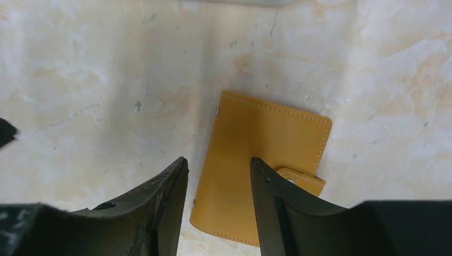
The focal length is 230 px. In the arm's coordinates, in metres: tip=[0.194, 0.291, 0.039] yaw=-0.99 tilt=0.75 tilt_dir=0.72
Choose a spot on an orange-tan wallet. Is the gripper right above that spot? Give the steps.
Orange-tan wallet: pixel (268, 130)
Spot straight below the gripper: (223, 155)
Error right in the picture ≈ 0.031 m
Error up in the picture ≈ 0.019 m
Picture right, in the arm's axes = (cos(yaw), sin(yaw)) = (cos(-0.99), sin(-0.99)) = (0.549, -0.836)
Picture up, in the arm's axes = (-sin(yaw), cos(yaw)) = (0.836, 0.549)
Move = error right · picture right + error up · picture up = 0.031 · (0.549, -0.836) + 0.019 · (0.836, 0.549) = (0.033, -0.015) m
Target = tip + move = (0.194, 0.291) + (0.033, -0.015) = (0.227, 0.276) m
Distance to move = √(0.033² + (-0.015)²) = 0.036 m
Lined up (within 0.02 m)? 0.036 ≥ 0.02, so no
